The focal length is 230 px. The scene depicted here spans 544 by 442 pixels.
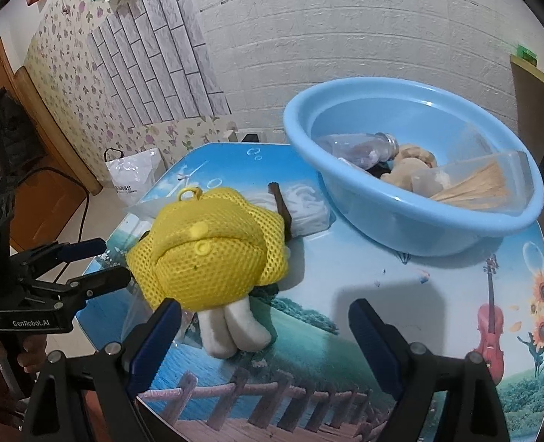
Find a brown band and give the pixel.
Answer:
(282, 209)

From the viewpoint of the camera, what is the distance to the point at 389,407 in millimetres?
103

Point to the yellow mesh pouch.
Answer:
(207, 258)

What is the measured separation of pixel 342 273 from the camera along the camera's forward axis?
182mm

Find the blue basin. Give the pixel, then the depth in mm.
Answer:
(415,228), 132 mm

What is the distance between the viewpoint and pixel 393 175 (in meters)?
0.181

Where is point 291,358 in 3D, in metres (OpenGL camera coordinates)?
(0.014, -0.097, -0.143)

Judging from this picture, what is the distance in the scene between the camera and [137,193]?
1.091m

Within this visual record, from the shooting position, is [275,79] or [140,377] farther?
[275,79]

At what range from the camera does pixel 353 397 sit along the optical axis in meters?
0.115

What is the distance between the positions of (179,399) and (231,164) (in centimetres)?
29.7

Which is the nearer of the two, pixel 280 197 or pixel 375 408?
pixel 375 408

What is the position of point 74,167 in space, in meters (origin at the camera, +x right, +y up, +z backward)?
(-1.670, 0.494, -1.407)

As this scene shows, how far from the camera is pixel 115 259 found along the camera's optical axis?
249 mm

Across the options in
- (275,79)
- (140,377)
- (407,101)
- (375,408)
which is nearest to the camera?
(140,377)

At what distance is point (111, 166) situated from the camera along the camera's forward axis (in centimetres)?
100.2

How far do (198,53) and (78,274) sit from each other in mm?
1374

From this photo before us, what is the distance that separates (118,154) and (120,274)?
4.051 feet

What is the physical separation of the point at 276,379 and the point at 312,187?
0.568 feet

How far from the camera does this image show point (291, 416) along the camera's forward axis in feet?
0.373
